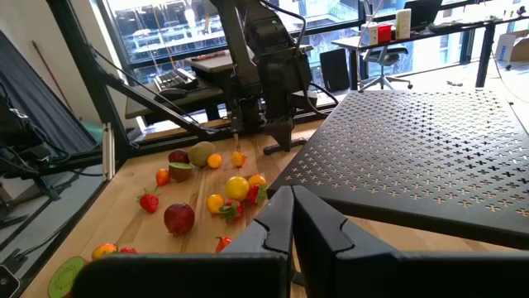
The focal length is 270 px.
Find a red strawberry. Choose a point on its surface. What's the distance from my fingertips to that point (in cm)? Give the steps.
Where the fingertips would meet: pixel (296, 196), depth ≈ 10.9 cm
Red strawberry: pixel (232, 210), depth ≈ 42.0 cm
Forward = object depth − fingertip depth = 42.0 − 10.9 = 31.1 cm
Right of the fingertips ≈ -7.0 cm
Down from the fingertips ≈ 7.6 cm
Distance = √(forward² + right² + down²) = √(31.1² + (-7.0)² + 7.6²) = 32.8 cm
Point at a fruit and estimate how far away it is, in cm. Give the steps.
Position in the image: (178, 215)
Edges: (168, 207), (190, 229)
Size in pixels = √((190 − 168)² + (229 − 207)²) = 31 px
Physical size ≈ 4.7 cm
Depth = focal length × physical size ÷ size in pixels = 270 × 4.7 ÷ 31 = 40.9 cm
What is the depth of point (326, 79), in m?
3.511
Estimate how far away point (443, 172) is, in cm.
23.1
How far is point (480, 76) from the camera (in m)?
2.879
